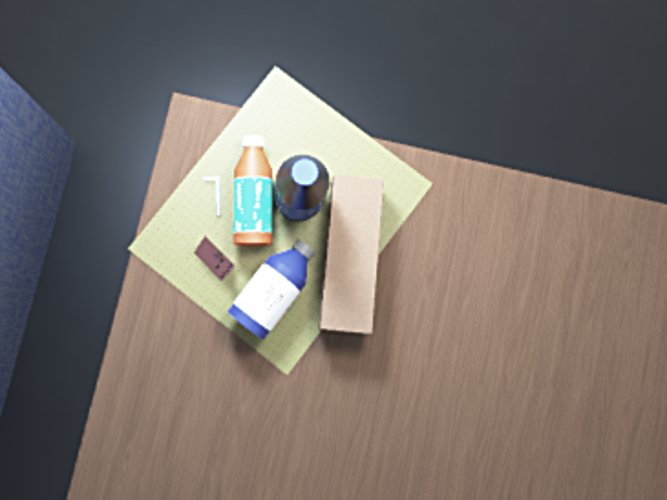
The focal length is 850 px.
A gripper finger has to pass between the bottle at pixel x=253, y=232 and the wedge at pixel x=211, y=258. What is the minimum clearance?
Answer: 0.019 m
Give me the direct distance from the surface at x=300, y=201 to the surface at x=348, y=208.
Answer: 0.112 m
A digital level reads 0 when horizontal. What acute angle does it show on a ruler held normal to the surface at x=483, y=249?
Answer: 90°
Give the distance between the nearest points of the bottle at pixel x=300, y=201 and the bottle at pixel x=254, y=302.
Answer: 0.028 m
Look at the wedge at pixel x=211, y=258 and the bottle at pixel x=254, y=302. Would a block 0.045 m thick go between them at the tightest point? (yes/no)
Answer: No
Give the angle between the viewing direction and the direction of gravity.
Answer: 7°
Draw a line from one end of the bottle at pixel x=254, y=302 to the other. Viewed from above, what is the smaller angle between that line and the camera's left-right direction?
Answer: 53°
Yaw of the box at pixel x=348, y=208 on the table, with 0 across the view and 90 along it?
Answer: 85°
